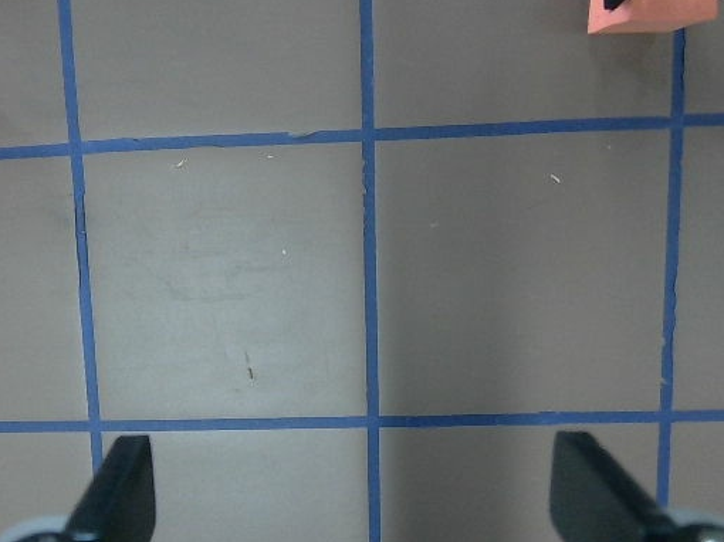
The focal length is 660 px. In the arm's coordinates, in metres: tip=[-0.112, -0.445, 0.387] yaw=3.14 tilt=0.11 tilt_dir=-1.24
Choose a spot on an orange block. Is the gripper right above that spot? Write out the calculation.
Orange block: at (666, 6)
Where the gripper would land: (346, 281)
Error right in the picture ≈ 0.219 m
Error up in the picture ≈ 0.190 m
Picture right, in the arm's axes = (cos(yaw), sin(yaw)) = (cos(3.14), sin(3.14)) = (-1.000, 0.002)
Picture up, in the arm's axes = (-sin(yaw), cos(yaw)) = (-0.002, -1.000)
Move = error right × picture right + error up × picture up = 0.219 × (-1.000, 0.002) + 0.190 × (-0.002, -1.000) = (-0.219, -0.190) m
Target = tip + move = (-0.112, -0.445) + (-0.219, -0.190) = (-0.331, -0.635) m
Distance to move = √((-0.219)² + (-0.190)²) = 0.290 m
Lined up (within 0.02 m)? 0.290 ≥ 0.02, so no
